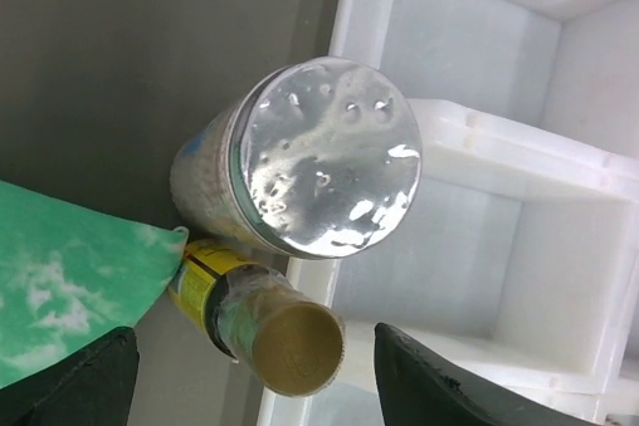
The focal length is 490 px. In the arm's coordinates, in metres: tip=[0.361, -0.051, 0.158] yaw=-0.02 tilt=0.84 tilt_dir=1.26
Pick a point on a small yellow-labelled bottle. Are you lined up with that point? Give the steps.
Small yellow-labelled bottle: at (276, 337)
Going straight down, the gripper lands at: (253, 337)
Error right in the picture ≈ 0.003 m
Error up in the picture ≈ 0.003 m
Picture right, in the arm's axes = (cos(yaw), sin(yaw)) = (cos(-0.02), sin(-0.02)) = (1.000, -0.020)
Picture up, in the arm's axes = (-sin(yaw), cos(yaw)) = (0.020, 1.000)
Move = error right × picture right + error up × picture up = 0.003 × (1.000, -0.020) + 0.003 × (0.020, 1.000) = (0.003, 0.003) m
Target = tip + move = (0.361, -0.051) + (0.003, 0.003) = (0.364, -0.048) m
Length of the move = √(0.003² + 0.003²) = 0.004 m
Lined up (within 0.02 m)? 0.004 < 0.02, so yes
